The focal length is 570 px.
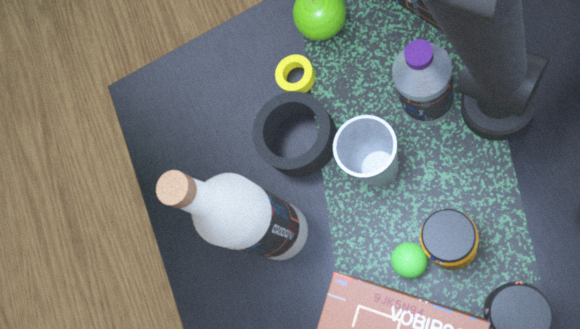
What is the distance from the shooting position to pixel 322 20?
753mm

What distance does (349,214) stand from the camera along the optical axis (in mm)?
741

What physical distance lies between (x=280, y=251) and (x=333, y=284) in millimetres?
193

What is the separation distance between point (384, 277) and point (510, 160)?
21.0cm

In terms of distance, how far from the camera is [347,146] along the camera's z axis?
684 mm

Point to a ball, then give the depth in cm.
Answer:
(409,260), 66.4 cm

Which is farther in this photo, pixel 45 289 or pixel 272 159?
pixel 45 289

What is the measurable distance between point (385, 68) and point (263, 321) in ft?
1.218

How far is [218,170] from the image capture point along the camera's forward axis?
2.661 ft

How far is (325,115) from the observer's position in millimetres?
731

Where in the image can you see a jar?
(449,239)

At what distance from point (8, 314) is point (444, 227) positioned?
4.637 feet

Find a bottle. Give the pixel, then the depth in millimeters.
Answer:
(424,81), 627 millimeters

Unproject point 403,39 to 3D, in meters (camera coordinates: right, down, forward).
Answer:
(0.153, -0.169, 0.775)

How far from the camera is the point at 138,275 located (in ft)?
4.931

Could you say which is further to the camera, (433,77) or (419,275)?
(419,275)

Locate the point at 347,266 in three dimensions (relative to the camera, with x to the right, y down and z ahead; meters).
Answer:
(0.072, 0.130, 0.726)

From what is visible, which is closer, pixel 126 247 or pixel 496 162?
pixel 496 162

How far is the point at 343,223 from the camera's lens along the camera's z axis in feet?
2.430

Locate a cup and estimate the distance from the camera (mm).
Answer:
[367, 150], 735 mm

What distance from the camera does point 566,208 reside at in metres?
0.669
